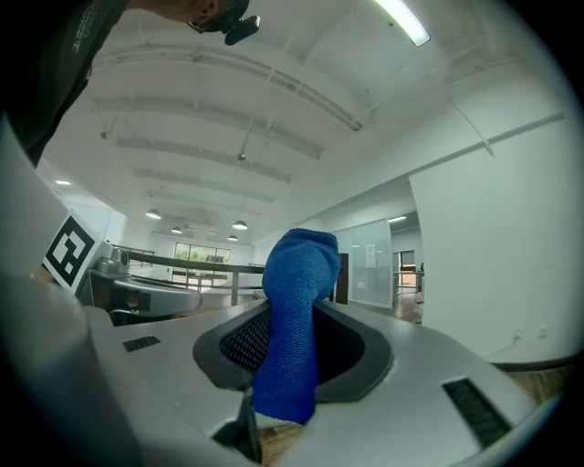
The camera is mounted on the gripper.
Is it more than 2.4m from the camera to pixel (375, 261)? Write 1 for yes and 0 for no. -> 1
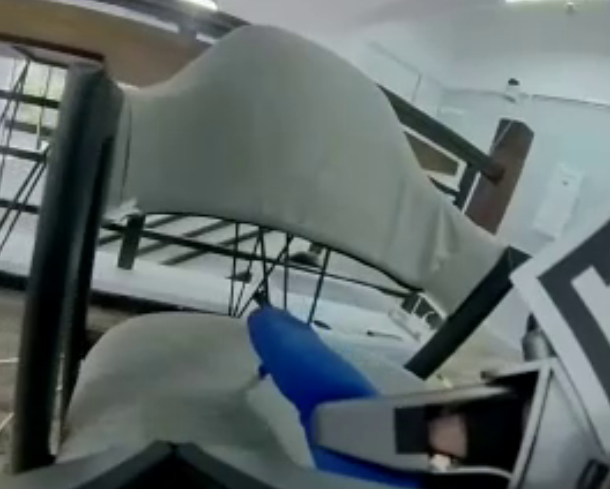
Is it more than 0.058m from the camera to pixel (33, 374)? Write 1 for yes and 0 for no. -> 1
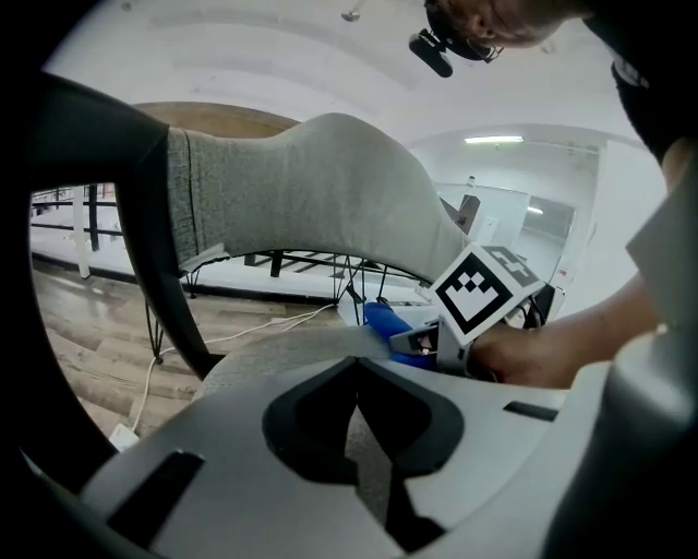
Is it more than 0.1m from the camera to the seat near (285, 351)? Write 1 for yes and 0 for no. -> 1
